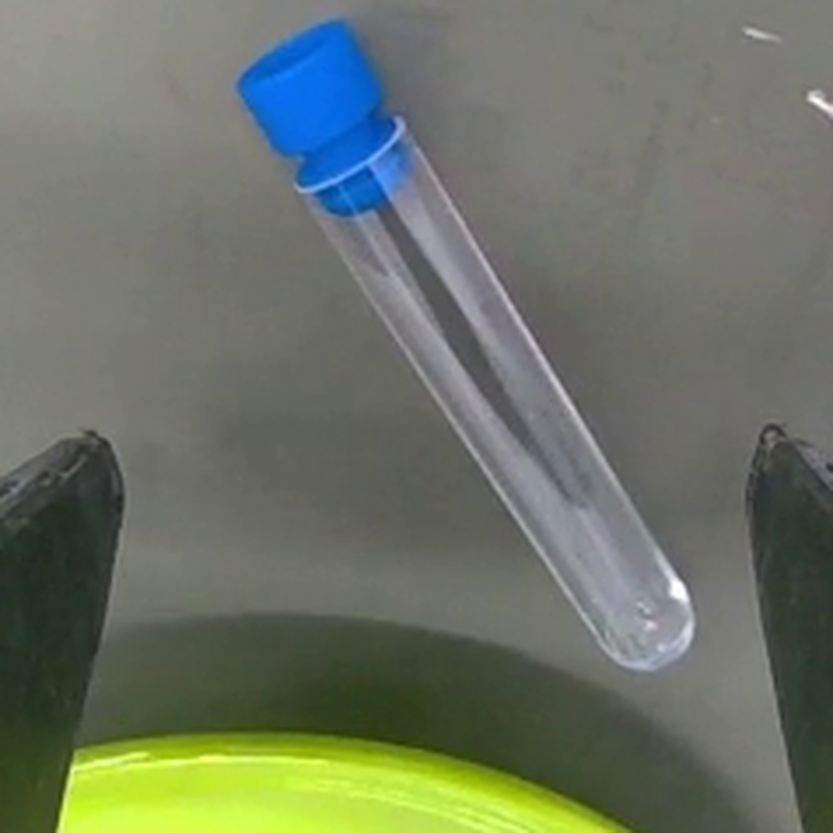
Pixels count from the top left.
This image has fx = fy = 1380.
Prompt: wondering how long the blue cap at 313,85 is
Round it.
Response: Approx. 0.02 meters

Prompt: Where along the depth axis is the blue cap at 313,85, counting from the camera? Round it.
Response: Approx. 0.13 meters

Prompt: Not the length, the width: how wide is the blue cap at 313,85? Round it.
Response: Approx. 0.01 meters

